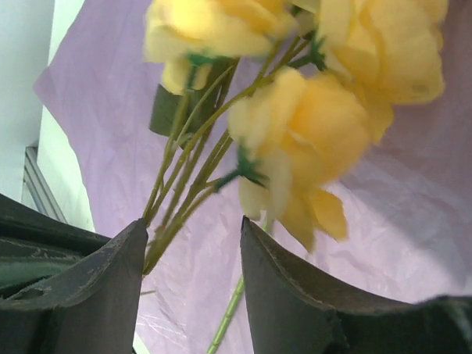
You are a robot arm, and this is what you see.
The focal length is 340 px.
Before grasping the purple sheet at (431, 194), does the gripper need to go left? (yes/no)
No.
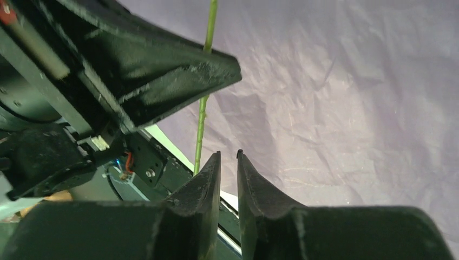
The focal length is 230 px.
Before grasping the stem at (209, 48), does the gripper need to go left? (yes/no)
Yes.
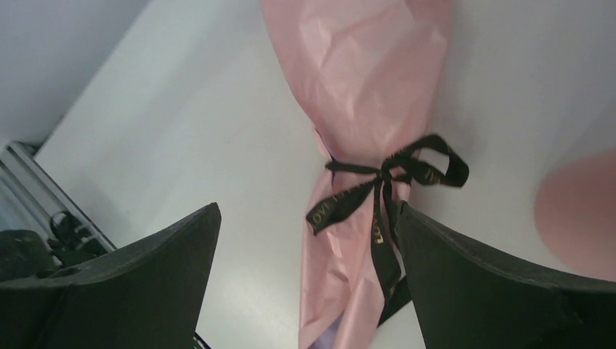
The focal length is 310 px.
Before grasping the black ribbon at (336, 206), does the gripper need to go left? (yes/no)
No.
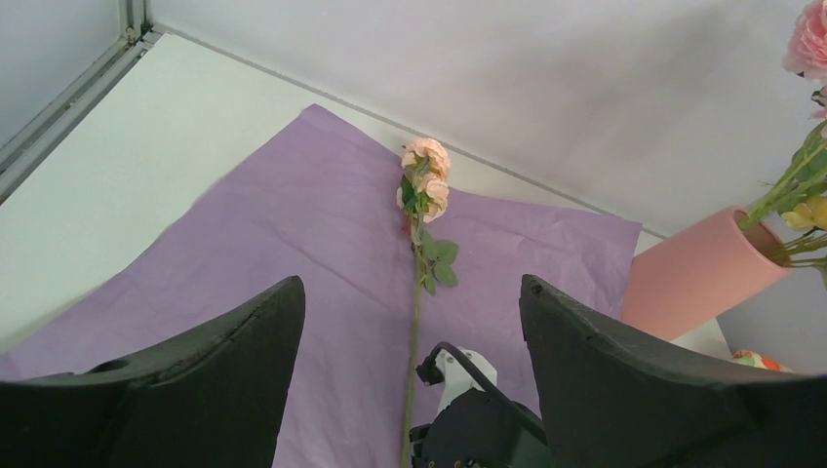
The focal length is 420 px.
Before grasping the vase at (704, 270), does the gripper need to go left? (yes/no)
No.
